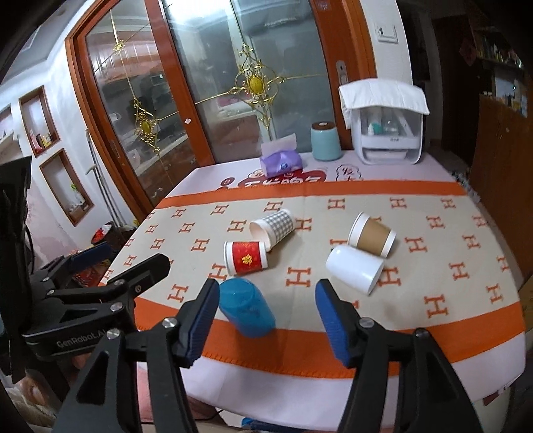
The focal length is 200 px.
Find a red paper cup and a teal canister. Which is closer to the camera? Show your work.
Red paper cup: pixel (243, 257), depth ≈ 38.3 cm
Teal canister: pixel (324, 136), depth ≈ 65.9 cm
Comparison: 38.3 < 65.9
Closer to the camera: red paper cup
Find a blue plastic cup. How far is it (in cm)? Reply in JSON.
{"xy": [243, 304], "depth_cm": 25.3}
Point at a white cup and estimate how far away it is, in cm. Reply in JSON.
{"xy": [356, 268], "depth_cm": 30.5}
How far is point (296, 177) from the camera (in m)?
0.677
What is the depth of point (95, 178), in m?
1.130
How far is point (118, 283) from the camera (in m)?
0.095
